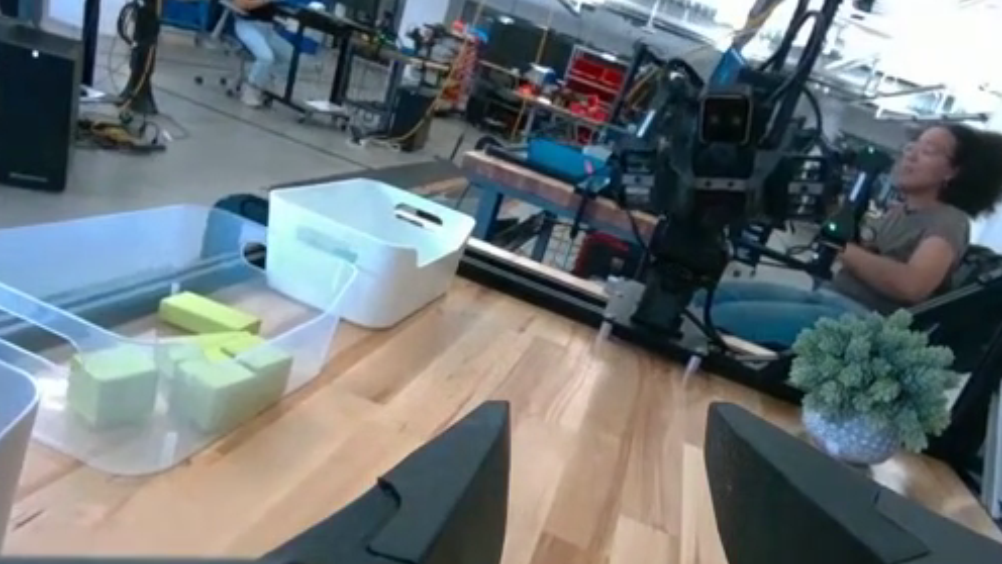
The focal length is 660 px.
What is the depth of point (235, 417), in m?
0.37
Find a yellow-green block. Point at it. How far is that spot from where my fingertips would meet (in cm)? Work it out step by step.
Where the fingertips would meet: at (620, 435), depth: about 11.0 cm
Yellow-green block: at (114, 374), depth: about 29.1 cm
Forward = object depth - fingertip depth = 29.1 - 11.0 = 18.1 cm
Right of the fingertips: about -21.0 cm
Down from the fingertips: about 0.5 cm
Distance = sqrt(forward^2 + right^2 + down^2) = sqrt(18.1^2 + (-21.0)^2 + 0.5^2) = 27.7 cm
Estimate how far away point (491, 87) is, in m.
4.45
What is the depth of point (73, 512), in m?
0.29
